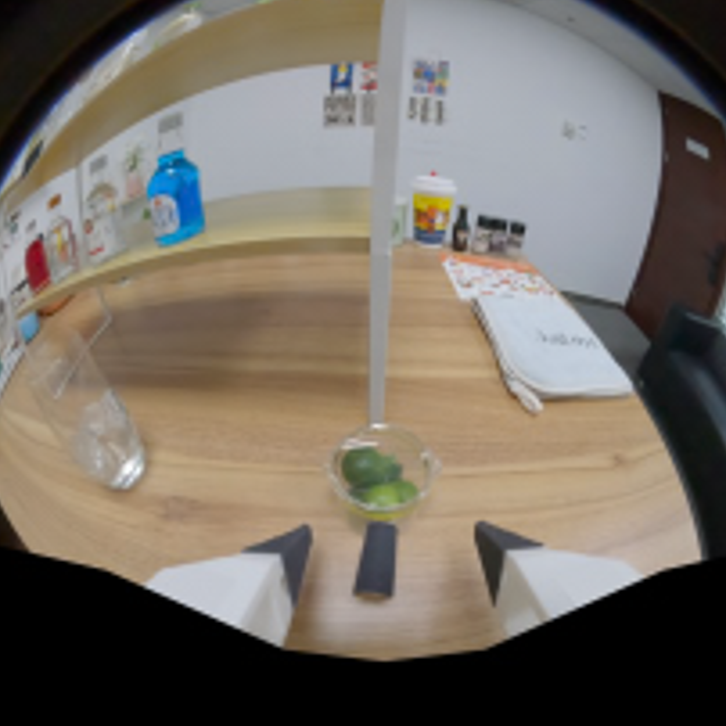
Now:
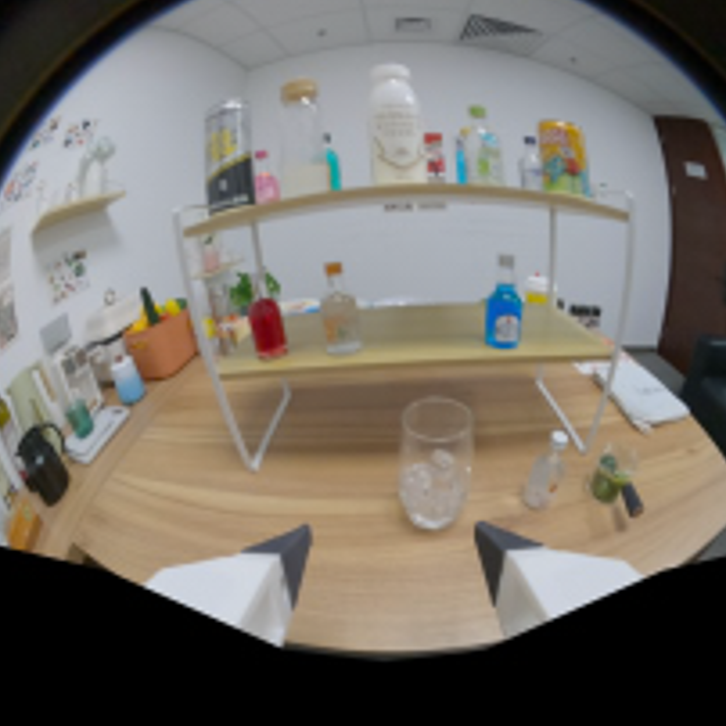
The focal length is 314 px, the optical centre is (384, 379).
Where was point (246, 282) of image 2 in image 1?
hidden
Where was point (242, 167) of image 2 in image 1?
out of view
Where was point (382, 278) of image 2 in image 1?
hidden
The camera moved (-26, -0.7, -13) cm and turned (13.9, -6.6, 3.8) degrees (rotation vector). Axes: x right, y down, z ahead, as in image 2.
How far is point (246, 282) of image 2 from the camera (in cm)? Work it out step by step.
Match in image 1: hidden, so can't triangulate
Depth ≈ 138.2 cm
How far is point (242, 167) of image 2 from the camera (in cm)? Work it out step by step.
Match in image 1: out of view, so can't triangulate
Depth ≈ 23.8 cm
